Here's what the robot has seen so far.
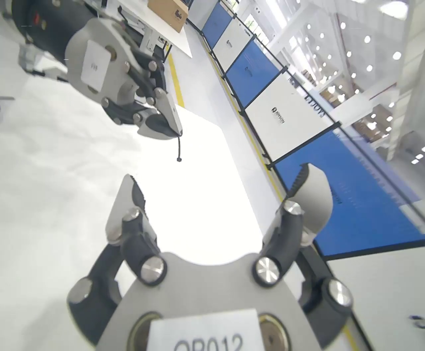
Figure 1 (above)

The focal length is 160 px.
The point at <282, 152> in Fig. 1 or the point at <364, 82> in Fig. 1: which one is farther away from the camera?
The point at <364, 82> in Fig. 1.

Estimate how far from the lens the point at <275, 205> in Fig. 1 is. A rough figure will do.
199 centimeters.

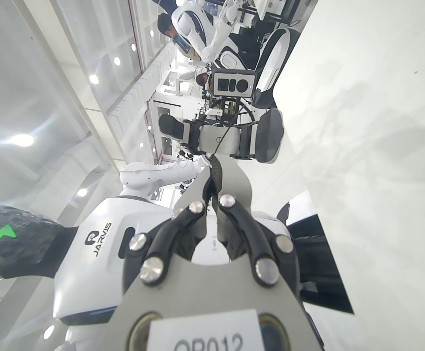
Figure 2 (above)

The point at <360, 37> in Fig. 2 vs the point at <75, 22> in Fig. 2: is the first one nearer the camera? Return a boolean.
True

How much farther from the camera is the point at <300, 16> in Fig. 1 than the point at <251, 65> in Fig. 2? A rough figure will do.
271 centimeters.

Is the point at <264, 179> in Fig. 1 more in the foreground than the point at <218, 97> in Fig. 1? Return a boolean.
True

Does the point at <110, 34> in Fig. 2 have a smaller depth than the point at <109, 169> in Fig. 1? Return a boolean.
False

